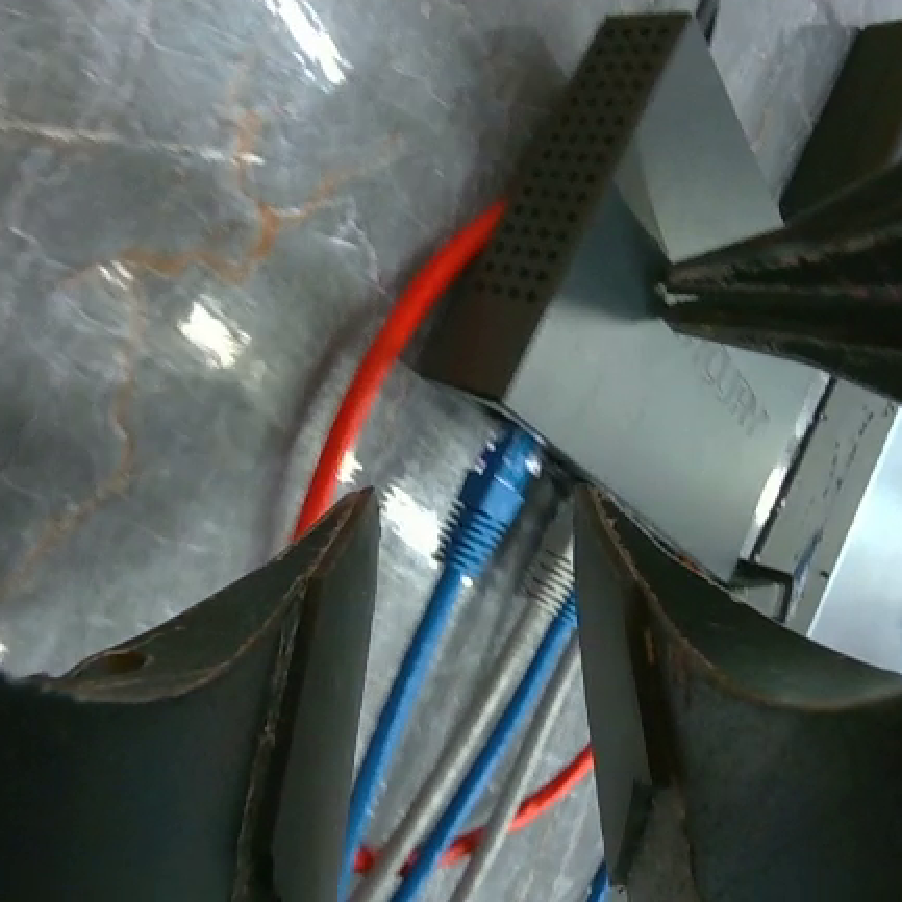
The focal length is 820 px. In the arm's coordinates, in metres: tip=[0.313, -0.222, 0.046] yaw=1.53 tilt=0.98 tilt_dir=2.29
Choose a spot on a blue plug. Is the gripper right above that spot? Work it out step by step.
Blue plug: pixel (486, 505)
Going straight down, the gripper lands at: (336, 457)
Gap right in the image ≈ 0.026 m
Gap up in the image ≈ -0.013 m
Image right, in the arm's axes = (cos(yaw), sin(yaw)) = (cos(1.53), sin(1.53)) = (0.041, 0.999)
Image up, in the arm's axes = (-sin(yaw), cos(yaw)) = (-0.999, 0.041)
Move = gap right * image right + gap up * image up = 0.026 * (0.041, 0.999) + (-0.013) * (-0.999, 0.041) = (0.014, 0.025) m
Target = tip + move = (0.313, -0.222) + (0.014, 0.025) = (0.327, -0.197) m
Length of the move = sqrt(0.014^2 + 0.025^2) = 0.029 m
Lined up (within 0.02 m)? 0.029 >= 0.02, so no
